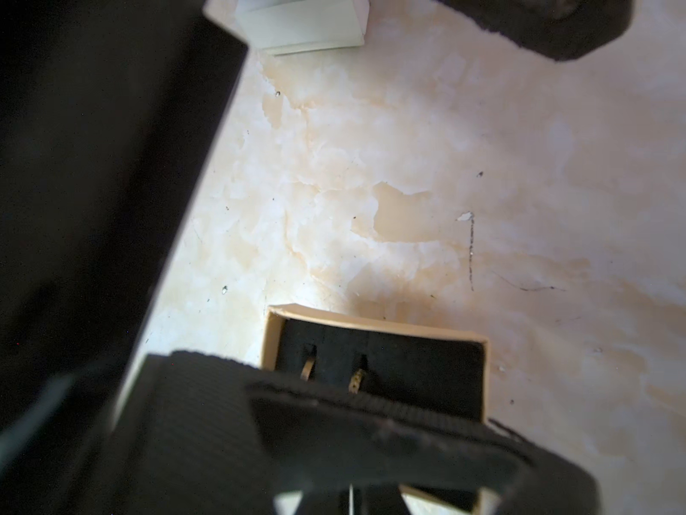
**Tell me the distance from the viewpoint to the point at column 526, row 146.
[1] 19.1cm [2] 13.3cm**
2

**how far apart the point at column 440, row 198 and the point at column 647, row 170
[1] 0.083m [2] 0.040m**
1

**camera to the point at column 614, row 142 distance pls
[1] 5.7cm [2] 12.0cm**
2

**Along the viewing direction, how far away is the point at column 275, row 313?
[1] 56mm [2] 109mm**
2

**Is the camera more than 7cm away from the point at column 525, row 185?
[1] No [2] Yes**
2

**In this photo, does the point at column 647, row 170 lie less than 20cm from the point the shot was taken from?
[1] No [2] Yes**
2

